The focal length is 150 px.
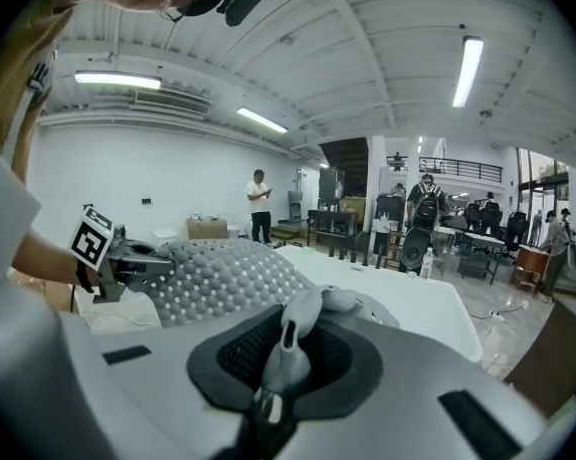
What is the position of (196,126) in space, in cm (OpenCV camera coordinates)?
(-170.0, -194.9, 229.2)

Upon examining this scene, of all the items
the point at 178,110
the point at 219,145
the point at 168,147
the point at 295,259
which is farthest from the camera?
the point at 219,145

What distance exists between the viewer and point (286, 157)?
4694 mm

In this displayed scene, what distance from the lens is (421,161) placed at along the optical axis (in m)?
5.796

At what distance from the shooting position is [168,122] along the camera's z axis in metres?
1.947

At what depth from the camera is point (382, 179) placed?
3.700 metres

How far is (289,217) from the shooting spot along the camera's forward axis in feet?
16.975

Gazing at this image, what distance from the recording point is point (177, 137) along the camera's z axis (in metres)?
2.433

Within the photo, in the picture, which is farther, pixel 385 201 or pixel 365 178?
pixel 365 178

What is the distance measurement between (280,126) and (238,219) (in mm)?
2391

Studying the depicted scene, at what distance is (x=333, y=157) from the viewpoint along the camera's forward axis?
4009 mm

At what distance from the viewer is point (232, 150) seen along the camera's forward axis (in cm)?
339.7

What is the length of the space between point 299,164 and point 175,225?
4.282 metres

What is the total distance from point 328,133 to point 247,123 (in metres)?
1.874

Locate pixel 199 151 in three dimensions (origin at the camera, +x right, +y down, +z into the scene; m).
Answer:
(-1.907, -1.716, 2.840)

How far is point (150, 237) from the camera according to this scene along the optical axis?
2368 millimetres

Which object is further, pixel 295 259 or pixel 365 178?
pixel 365 178

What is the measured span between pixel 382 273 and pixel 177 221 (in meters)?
3.488

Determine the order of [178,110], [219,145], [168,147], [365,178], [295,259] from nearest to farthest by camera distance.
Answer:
1. [295,259]
2. [178,110]
3. [168,147]
4. [219,145]
5. [365,178]

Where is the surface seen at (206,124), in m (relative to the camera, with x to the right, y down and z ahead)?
(-1.542, -2.022, 2.377)

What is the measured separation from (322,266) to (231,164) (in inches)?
134.82

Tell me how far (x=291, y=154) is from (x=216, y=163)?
216.7 cm

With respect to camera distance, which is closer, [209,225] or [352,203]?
[209,225]
